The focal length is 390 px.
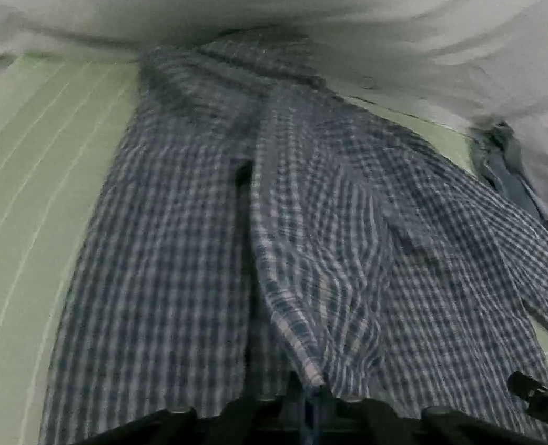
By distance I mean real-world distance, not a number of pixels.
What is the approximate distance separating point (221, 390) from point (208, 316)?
0.160 ft

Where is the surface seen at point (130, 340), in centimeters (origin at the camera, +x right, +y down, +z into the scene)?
(-8.8, 6.8, 21.8)

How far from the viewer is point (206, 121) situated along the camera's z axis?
0.359 metres

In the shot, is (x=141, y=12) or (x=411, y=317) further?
(x=141, y=12)

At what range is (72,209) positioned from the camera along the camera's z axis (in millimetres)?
285

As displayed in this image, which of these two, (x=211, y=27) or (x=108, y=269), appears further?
(x=211, y=27)

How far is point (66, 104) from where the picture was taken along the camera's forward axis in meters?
0.385

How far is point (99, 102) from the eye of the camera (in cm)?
39.8

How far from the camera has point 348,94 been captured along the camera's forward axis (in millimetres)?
579

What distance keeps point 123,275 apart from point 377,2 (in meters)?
0.456

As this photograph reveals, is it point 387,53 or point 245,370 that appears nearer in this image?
point 245,370

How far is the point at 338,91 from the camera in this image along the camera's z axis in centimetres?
57.3

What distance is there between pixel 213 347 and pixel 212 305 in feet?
0.096

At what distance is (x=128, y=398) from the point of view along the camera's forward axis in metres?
0.193

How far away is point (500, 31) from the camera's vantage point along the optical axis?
48.0 centimetres

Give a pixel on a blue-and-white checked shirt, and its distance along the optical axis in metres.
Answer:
(184, 232), 0.277 metres

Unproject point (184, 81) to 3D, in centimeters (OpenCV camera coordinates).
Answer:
(-9.6, -14.9, 38.9)

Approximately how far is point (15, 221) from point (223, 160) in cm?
18.0
